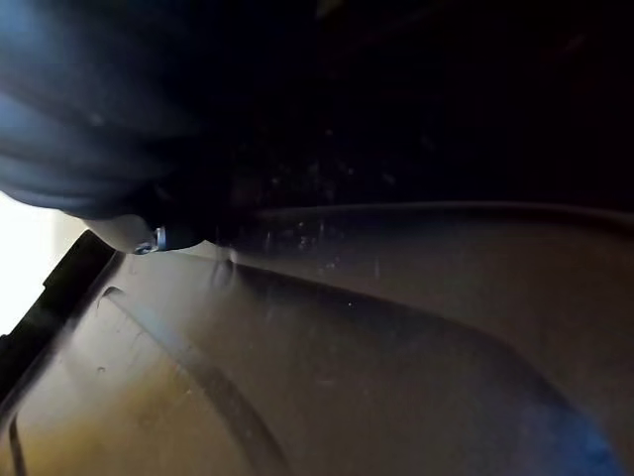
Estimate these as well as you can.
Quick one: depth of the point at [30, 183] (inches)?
about 3.3 inches
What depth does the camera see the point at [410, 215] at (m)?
about 0.088 meters
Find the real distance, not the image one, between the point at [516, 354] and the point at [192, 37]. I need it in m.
about 0.102 meters
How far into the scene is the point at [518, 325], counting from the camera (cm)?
about 6.6 centimeters
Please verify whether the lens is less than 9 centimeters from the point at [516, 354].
yes
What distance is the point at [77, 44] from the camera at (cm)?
about 6.5 centimeters
